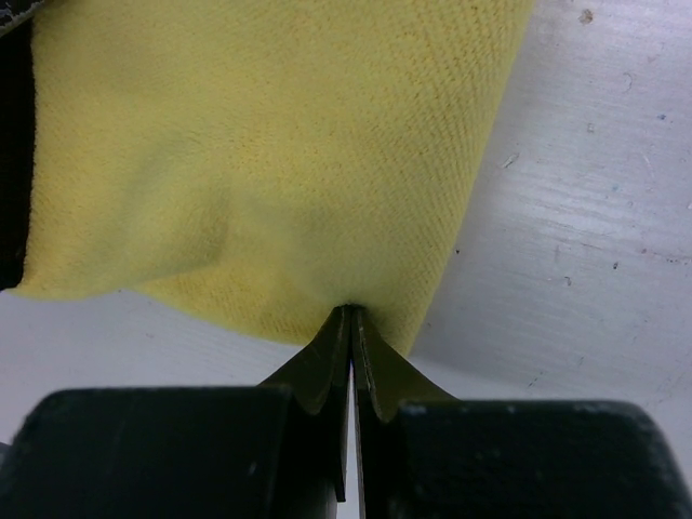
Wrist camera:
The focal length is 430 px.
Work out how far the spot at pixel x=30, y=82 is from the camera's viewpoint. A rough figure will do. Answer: 13 cm.
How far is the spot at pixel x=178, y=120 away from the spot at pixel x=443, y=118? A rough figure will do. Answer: 8 cm.
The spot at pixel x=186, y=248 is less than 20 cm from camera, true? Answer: Yes.
